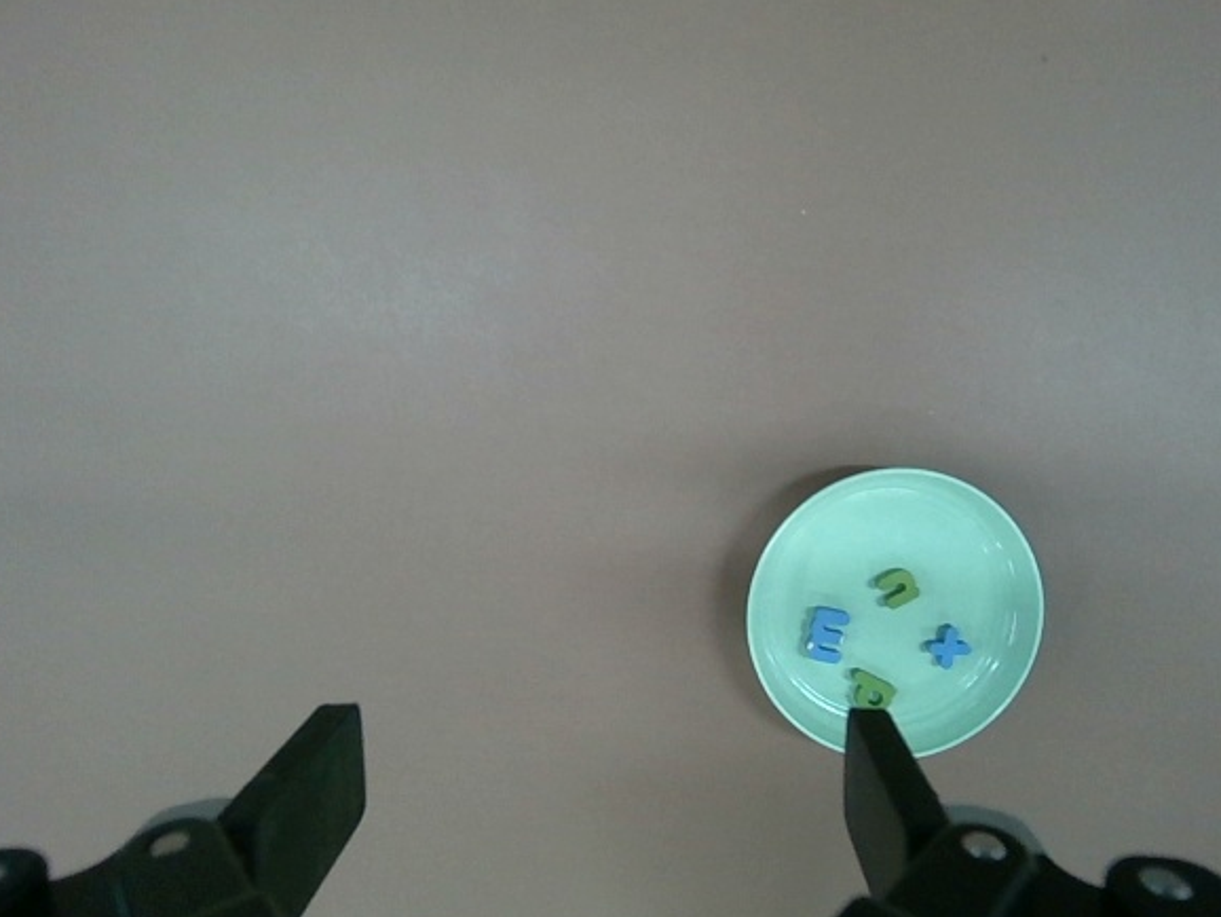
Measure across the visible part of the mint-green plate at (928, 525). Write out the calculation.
Actual size ~ 19.6 cm
Edge pixels: (748, 612), (1042, 612)
Apparent size = 1042 - 748 = 294 px
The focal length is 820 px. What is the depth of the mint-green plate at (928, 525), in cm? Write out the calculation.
Depth = focal length * actual size / apparent size = 820 * 19.6 / 294 = 54.7 cm
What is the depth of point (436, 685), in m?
0.571
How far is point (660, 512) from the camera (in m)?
0.564
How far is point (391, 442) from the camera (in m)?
0.555
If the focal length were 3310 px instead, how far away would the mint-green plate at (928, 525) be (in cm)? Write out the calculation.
Depth = focal length * actual size / apparent size = 3310 * 19.6 / 294 = 220.7 cm
